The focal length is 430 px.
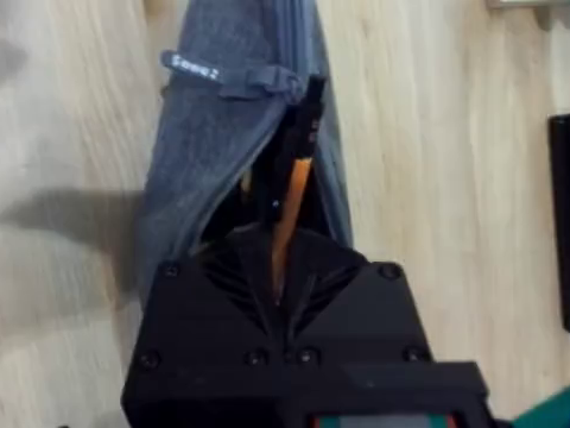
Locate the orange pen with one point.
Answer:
[290,220]

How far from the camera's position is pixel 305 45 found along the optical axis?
0.614ft

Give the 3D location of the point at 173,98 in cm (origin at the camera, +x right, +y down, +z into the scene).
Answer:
(-5.8, -6.1, 22.6)

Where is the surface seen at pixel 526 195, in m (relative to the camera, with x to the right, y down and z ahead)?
(0.198, -0.015, 0.359)

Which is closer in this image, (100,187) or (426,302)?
(100,187)

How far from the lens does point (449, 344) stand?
0.340 m

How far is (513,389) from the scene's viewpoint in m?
0.366

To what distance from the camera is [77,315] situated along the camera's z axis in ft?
0.808

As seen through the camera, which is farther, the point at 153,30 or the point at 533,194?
the point at 533,194

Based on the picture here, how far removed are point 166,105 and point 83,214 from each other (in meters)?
0.079

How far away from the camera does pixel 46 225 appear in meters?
0.238

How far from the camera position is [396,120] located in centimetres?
31.2

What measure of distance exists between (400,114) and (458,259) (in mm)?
121

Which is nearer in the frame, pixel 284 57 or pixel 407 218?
pixel 284 57

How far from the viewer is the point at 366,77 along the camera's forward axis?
11.88 inches

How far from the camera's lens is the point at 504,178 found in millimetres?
350

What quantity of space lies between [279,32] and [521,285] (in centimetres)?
29.6

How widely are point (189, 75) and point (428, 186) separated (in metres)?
0.198
